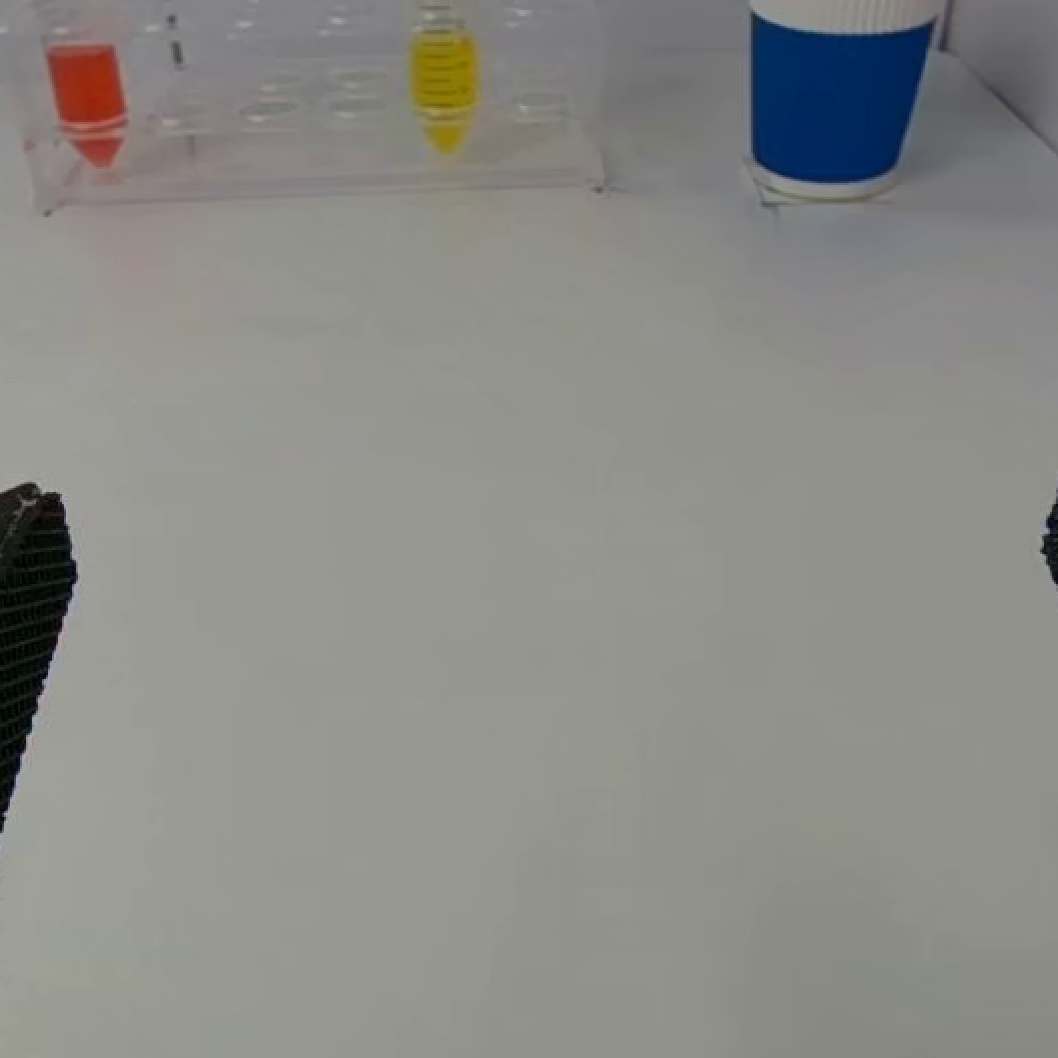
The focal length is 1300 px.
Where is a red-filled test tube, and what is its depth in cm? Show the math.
Pixel: (82, 60)
Edge pixels: (79, 42), (101, 167)
Size in the image = √((101 - 79)² + (167 - 42)²) = 127 px
Actual size ≈ 4.9 cm
Depth = focal length × actual size / size in the image = 1300 × 4.9 / 127 = 50.2 cm
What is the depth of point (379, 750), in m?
0.291
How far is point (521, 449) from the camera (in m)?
0.384
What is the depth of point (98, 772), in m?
0.289
